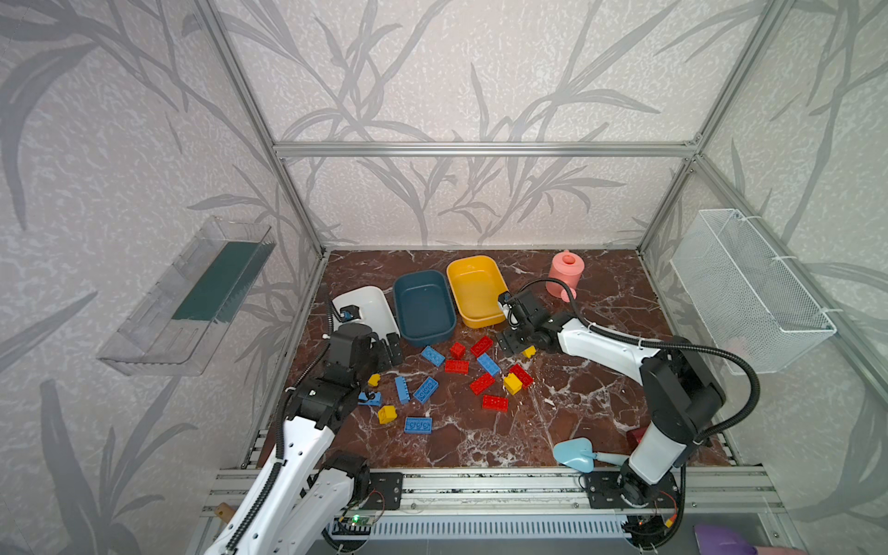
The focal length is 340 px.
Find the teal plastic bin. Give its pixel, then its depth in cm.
(423, 300), 111.2 cm
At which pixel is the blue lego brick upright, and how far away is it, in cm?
(401, 383), 88.9 cm
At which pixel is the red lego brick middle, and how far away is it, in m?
(481, 383), 0.891 m
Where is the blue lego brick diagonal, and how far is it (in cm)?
(426, 389), 88.1 cm
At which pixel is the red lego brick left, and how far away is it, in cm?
(459, 366), 92.5 cm
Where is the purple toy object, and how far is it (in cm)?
(711, 539), 68.4 cm
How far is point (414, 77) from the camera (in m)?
0.840
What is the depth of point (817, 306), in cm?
62.5
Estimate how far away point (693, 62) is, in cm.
81.7
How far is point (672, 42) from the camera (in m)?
0.787
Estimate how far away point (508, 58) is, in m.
0.809
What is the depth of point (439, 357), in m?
0.954
